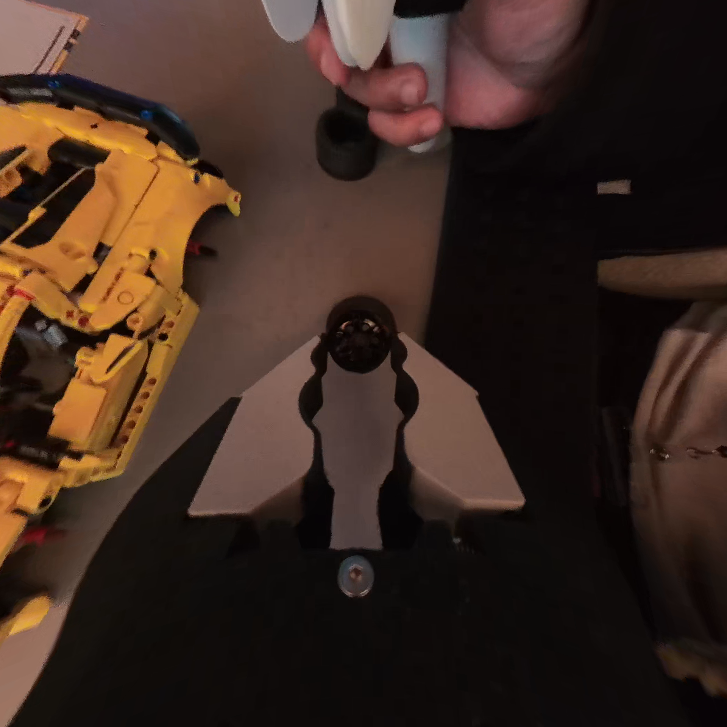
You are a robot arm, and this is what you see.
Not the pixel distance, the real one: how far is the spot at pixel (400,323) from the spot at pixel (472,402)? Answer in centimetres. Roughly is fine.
Just about 12 cm.
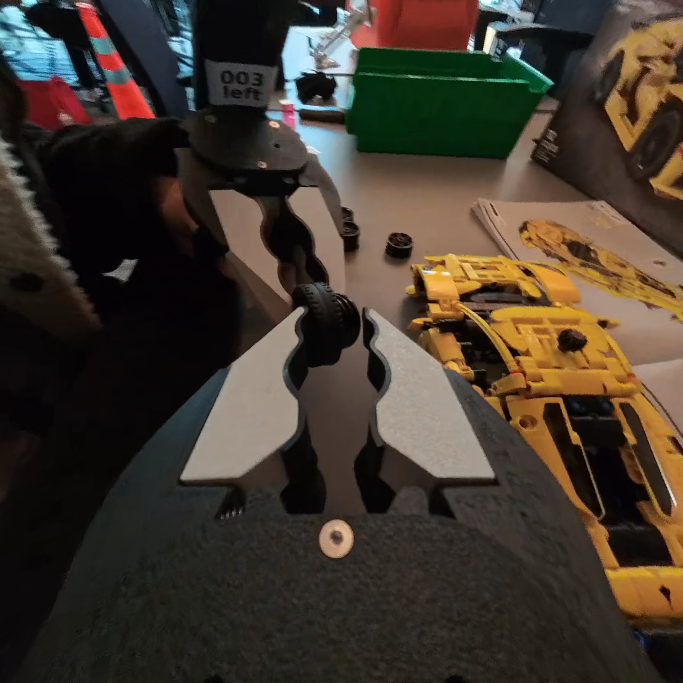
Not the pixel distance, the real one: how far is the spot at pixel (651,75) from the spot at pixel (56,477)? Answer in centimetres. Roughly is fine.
Just about 67 cm.
